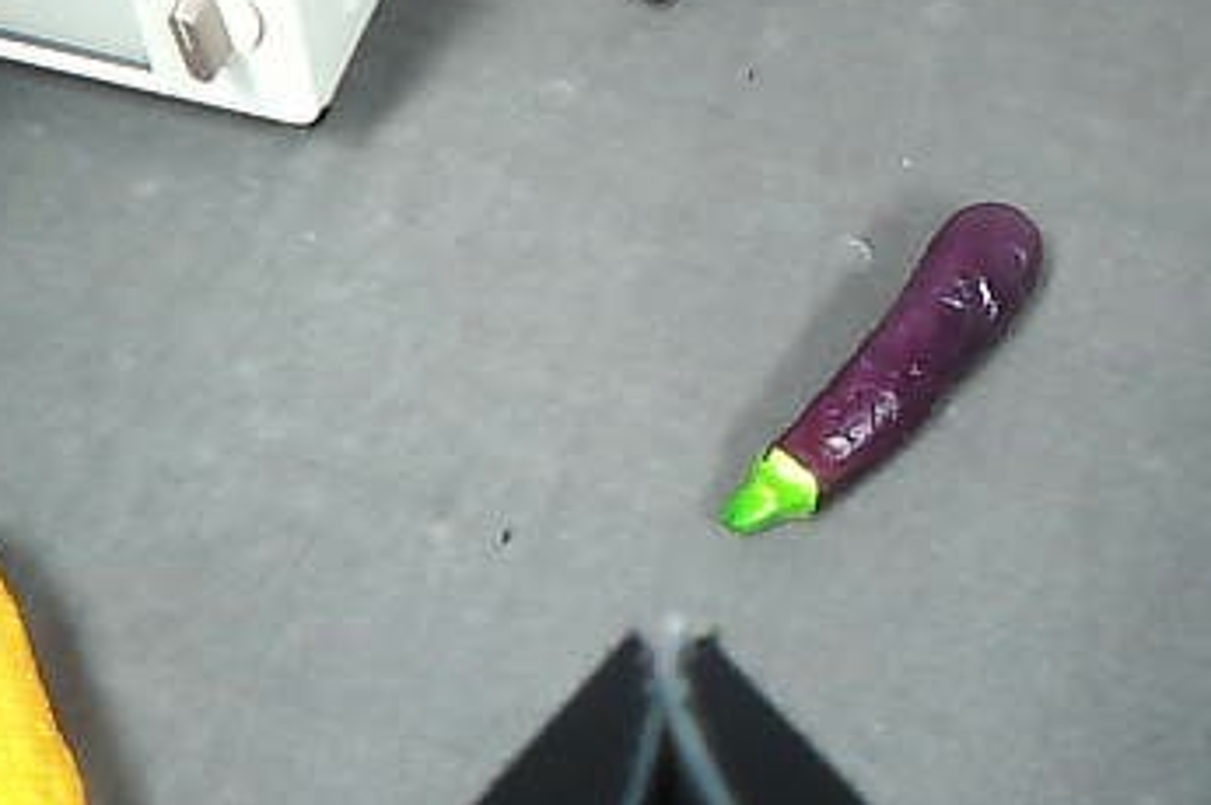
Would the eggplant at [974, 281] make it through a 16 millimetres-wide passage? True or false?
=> false
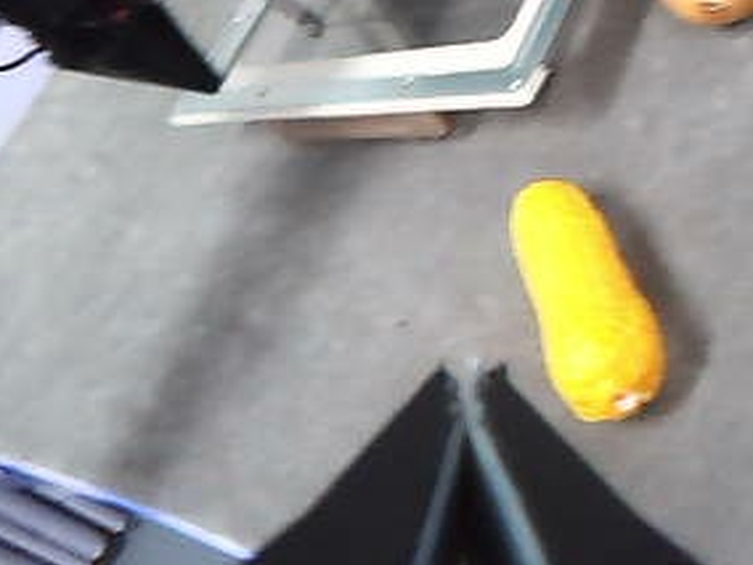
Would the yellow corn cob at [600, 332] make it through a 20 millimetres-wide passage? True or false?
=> false
